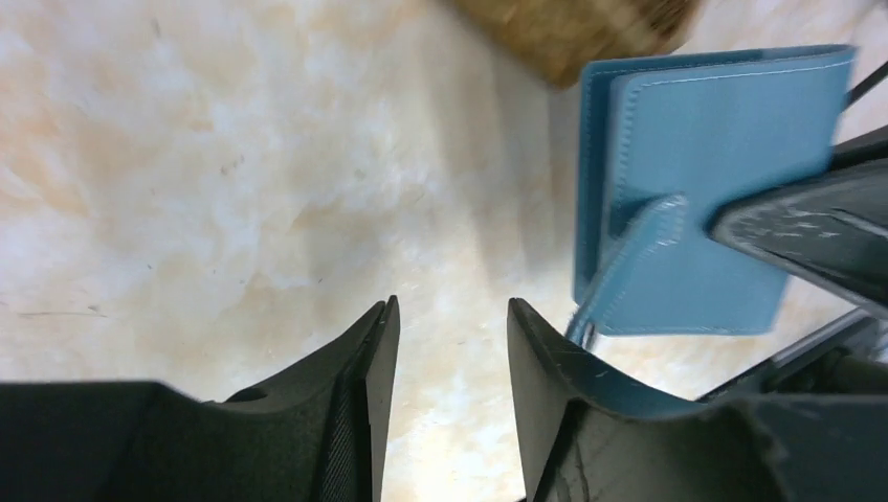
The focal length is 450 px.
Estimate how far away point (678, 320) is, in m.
0.178
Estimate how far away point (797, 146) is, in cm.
14.6
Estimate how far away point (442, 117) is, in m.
0.188
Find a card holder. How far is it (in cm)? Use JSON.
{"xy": [707, 126], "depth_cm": 14.3}
